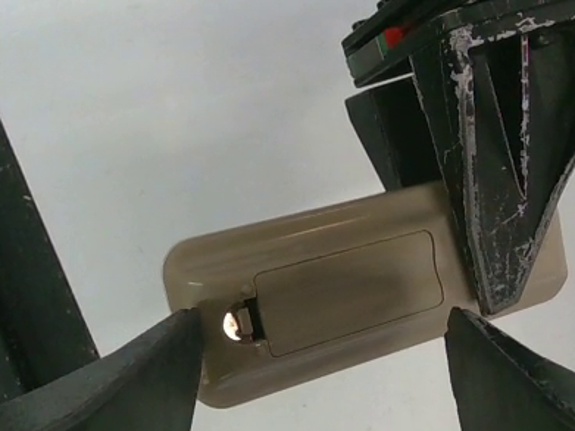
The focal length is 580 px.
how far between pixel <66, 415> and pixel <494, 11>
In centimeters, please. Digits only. 13.6
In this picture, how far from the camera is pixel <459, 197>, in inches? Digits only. 6.4
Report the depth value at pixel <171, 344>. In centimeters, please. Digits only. 12.1
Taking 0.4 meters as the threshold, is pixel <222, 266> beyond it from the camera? nope
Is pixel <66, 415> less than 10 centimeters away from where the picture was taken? yep
